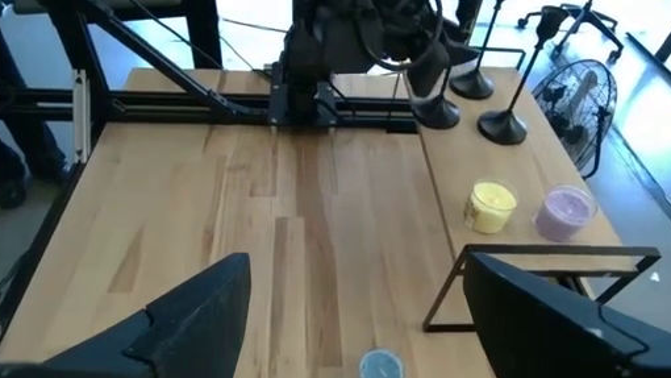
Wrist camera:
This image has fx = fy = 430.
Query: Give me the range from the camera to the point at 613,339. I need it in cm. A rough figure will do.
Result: 6 centimetres
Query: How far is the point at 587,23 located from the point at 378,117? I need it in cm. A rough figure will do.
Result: 312 centimetres
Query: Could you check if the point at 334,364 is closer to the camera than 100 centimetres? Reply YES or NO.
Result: YES
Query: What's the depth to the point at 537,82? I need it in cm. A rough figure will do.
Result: 261 centimetres
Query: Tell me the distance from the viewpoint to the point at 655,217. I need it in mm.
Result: 1938 millimetres
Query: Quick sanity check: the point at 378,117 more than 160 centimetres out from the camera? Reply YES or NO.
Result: NO
